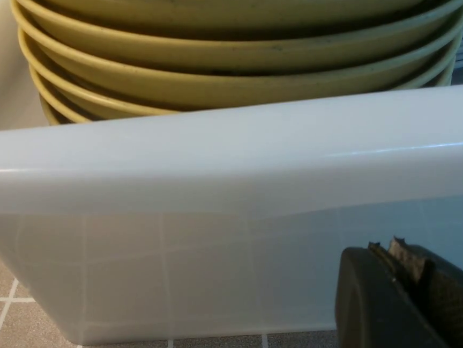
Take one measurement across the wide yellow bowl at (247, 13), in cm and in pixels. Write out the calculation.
Actual size: about 13.1 cm
Edges: (47, 0), (432, 0)
Size in the image = 432 - 47 = 385 px
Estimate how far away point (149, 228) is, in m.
0.176
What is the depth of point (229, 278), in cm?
19.8
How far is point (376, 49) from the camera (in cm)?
16.3
